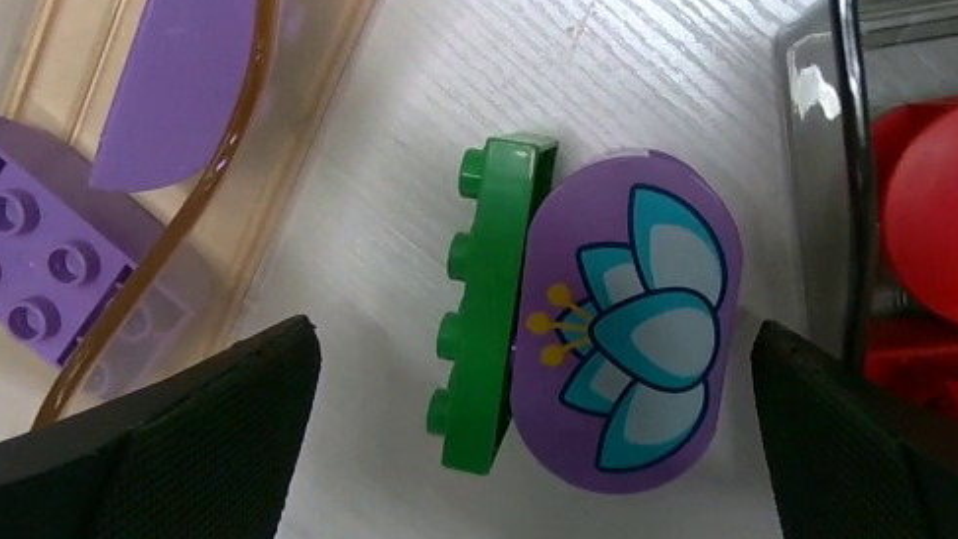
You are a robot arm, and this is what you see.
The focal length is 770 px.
A list of the two items meant to run from right to left was accidentally written left to right. Which item heads that mistaken list, the green lego at (506, 176) or the purple lego at (38, 244)?
Answer: The purple lego
In an unmirrored copy of the camera image, which side of the green lego at (506, 176) would the purple lego at (38, 244) appear on: left or right?
Answer: Left
